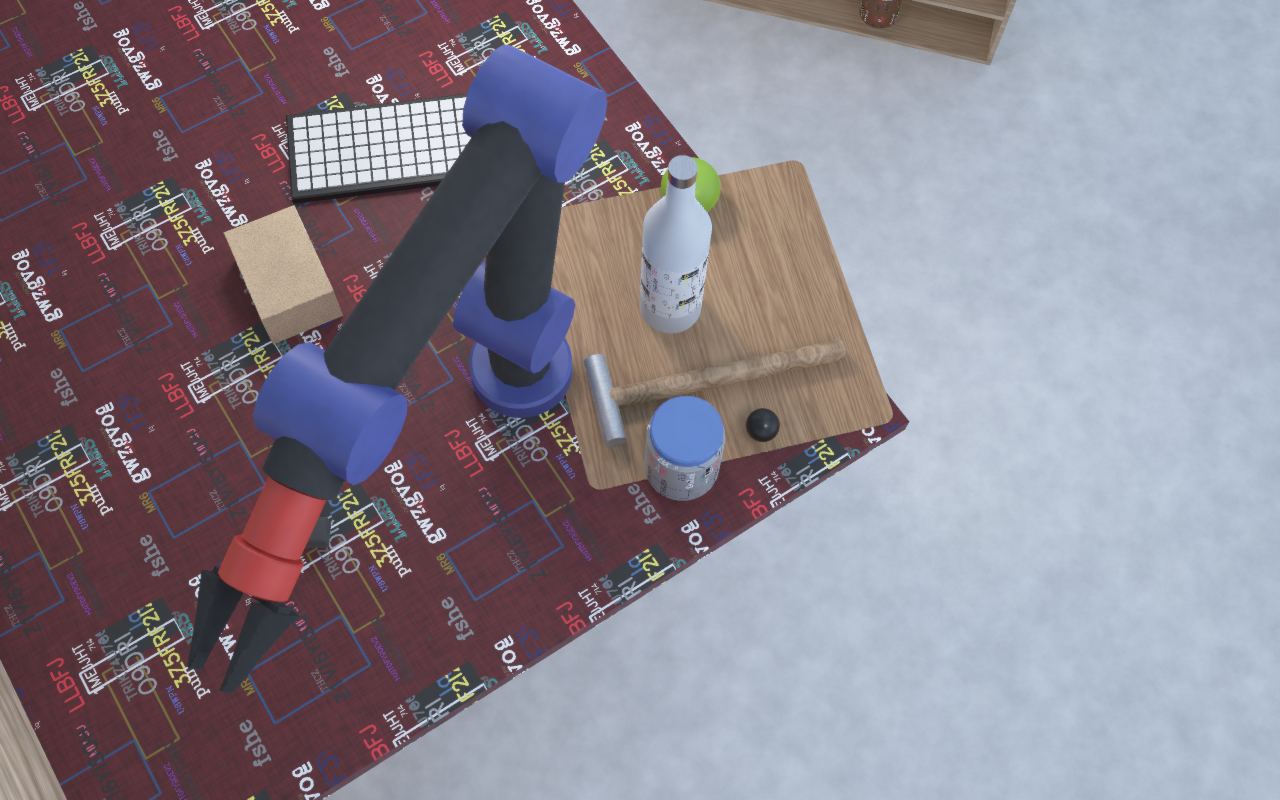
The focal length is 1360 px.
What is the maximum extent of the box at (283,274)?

Roughly 0.14 m.

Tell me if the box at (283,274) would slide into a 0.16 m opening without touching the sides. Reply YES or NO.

YES.

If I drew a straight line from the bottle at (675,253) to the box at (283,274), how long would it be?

Roughly 0.48 m.

